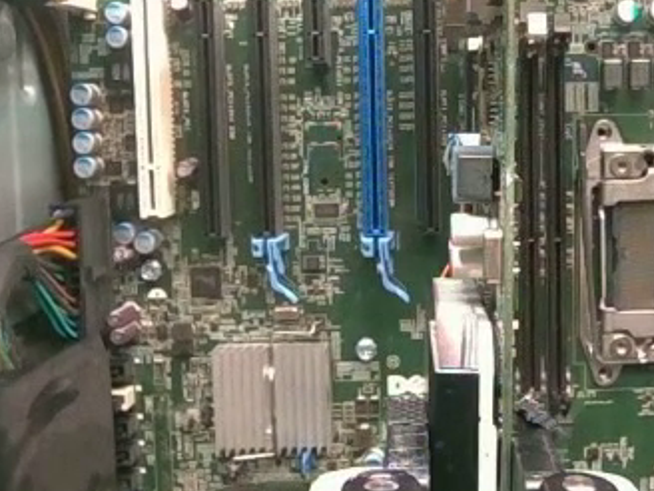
[INFO] camera depth of point (401, 344): 31 centimetres
[INFO] camera depth of point (78, 18): 30 centimetres
[INFO] camera depth of point (599, 468): 31 centimetres
